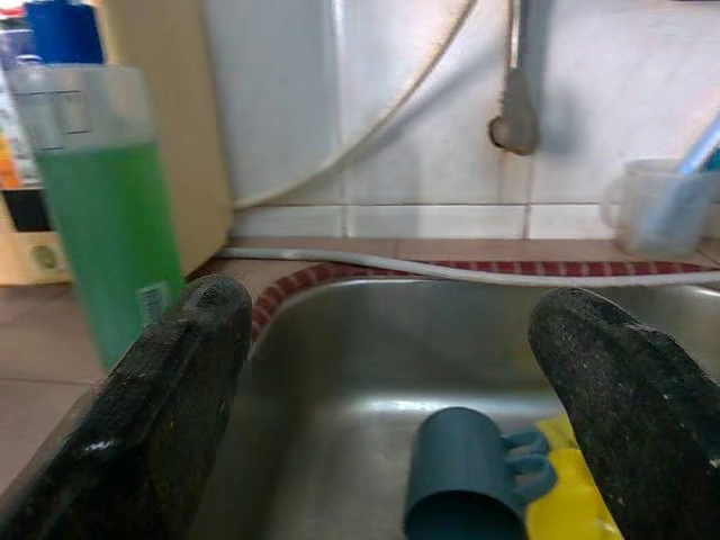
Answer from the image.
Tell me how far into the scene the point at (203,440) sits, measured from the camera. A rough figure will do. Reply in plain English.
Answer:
The depth at the point at (203,440) is 0.07 m.
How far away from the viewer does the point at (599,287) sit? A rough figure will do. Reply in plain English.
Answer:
The point at (599,287) sits 0.38 m from the camera.
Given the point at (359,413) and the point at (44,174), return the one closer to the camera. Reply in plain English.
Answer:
Of the point at (359,413) and the point at (44,174), nearest the camera position is the point at (44,174).
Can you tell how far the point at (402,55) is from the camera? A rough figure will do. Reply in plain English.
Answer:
The z-distance from the camera to the point at (402,55) is 0.42 m.
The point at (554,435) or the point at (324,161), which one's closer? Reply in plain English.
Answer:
Weighing the point at (324,161) against the point at (554,435) for camera distance, the nearer is the point at (554,435).
